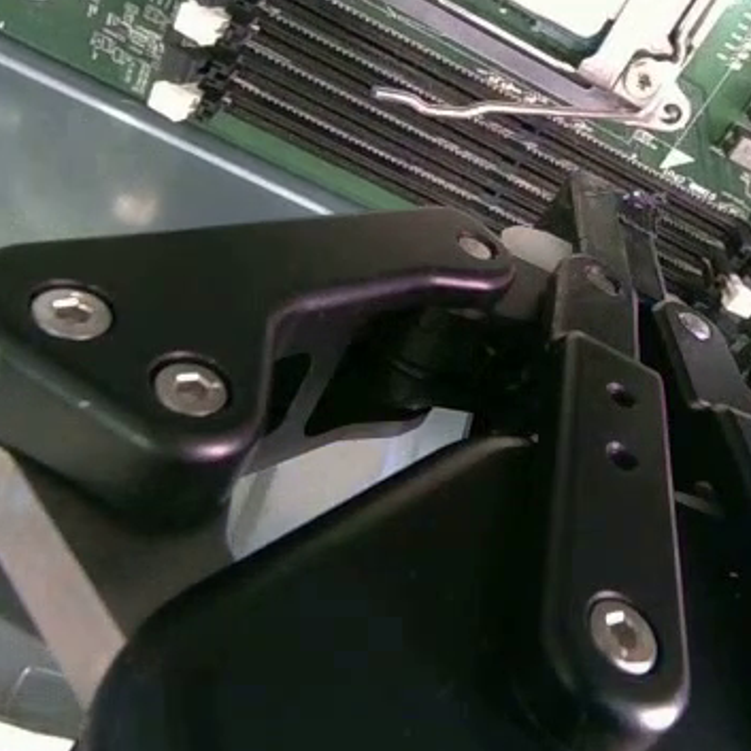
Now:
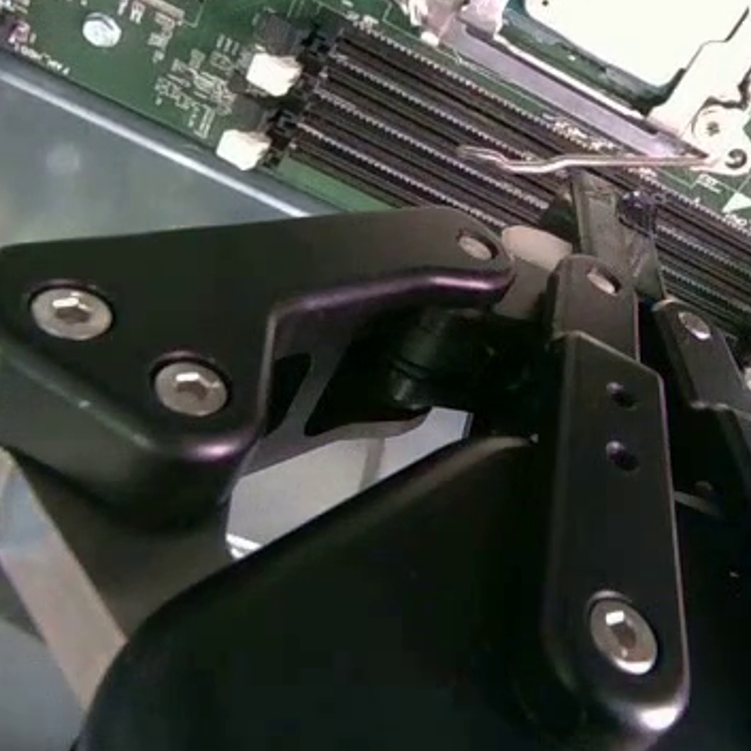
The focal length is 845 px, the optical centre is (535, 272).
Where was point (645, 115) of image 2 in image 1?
[576, 68]
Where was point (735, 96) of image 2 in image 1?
[665, 48]
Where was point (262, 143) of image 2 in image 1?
[194, 95]
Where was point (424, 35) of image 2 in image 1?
out of view
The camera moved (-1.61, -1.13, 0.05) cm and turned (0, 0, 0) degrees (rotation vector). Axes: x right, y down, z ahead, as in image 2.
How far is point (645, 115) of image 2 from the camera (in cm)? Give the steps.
In image 1: (576, 68)
Lens distortion: small
Corrected for the turn = (576, 68) rotated by (0, 0, 0) degrees = (576, 68)
Shift in x = 576 - 645 = -69 px
Pixels from centre = 576 - 535 = 41 px
Depth = (focal length * move right - pixels from centre * move ahead) / shift = (845 * (-1.61) - 41 * 0.05) / (-69) = (-1360.45 - 2.05) / (-69) = -1362.5 / (-69) = 19.7 cm
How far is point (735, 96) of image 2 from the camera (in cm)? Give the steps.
In image 1: (665, 48)
Lens distortion: small
Corrected for the turn = (665, 48) rotated by (0, 0, 0) degrees = (665, 48)
Shift in x = 665 - 735 = -70 px
Pixels from centre = 665 - 535 = 130 px
Depth = (focal length * move right - pixels from centre * move ahead) / shift = (845 * (-1.61) - 130 * 0.05) / (-70) = (-1360.45 - 6.5) / (-70) = -1366.95 / (-70) = 19.5 cm
